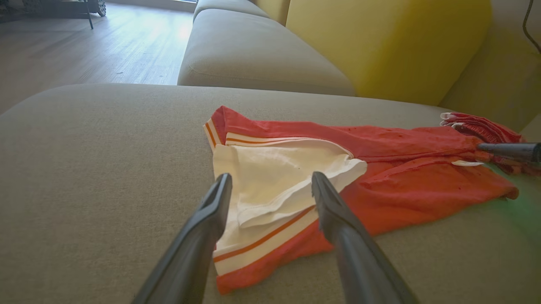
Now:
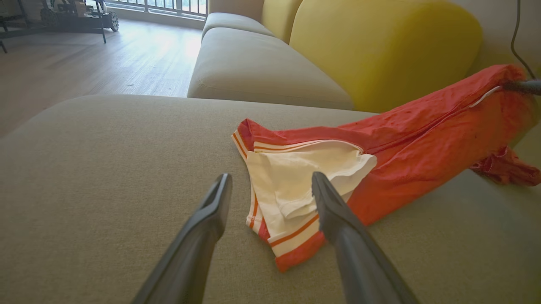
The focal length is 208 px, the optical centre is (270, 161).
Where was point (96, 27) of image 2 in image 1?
[82, 12]
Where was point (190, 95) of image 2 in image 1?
[180, 83]
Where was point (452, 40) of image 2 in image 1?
[460, 19]
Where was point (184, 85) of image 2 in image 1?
[175, 72]
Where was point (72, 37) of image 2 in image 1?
[57, 24]
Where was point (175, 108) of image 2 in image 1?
[160, 97]
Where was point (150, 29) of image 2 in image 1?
[139, 12]
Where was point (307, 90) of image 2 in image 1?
[305, 75]
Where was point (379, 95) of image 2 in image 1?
[381, 79]
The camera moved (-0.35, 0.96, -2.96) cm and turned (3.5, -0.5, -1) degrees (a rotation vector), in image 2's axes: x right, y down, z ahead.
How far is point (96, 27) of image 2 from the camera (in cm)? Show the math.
Match in image 1: (82, 12)
Lens distortion: too large to triangulate
Estimated depth ≈ 205.2 cm
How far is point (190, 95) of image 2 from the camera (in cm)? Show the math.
Match in image 1: (180, 83)
Lens distortion: small
Without the rotation = (180, 83) rotated by (-3.5, 0.5, 1) degrees = (185, 96)
Shift in x = 185 - 190 = -5 px, too small to triangulate
Estimated depth ≈ 63.3 cm
